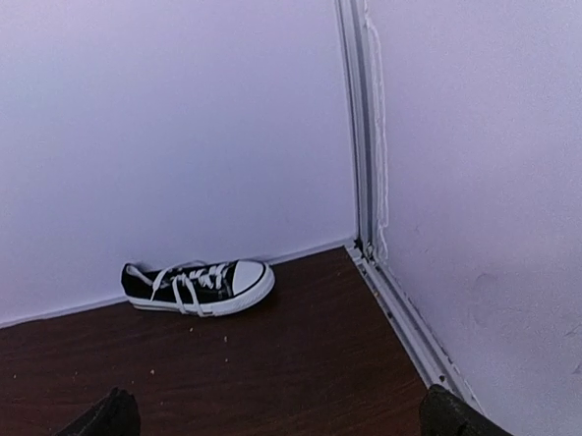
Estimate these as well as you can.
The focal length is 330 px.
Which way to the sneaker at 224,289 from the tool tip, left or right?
Left.
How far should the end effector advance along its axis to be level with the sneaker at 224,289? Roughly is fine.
33 cm.
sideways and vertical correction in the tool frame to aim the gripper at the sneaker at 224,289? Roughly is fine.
Left by 7 cm, down by 17 cm.
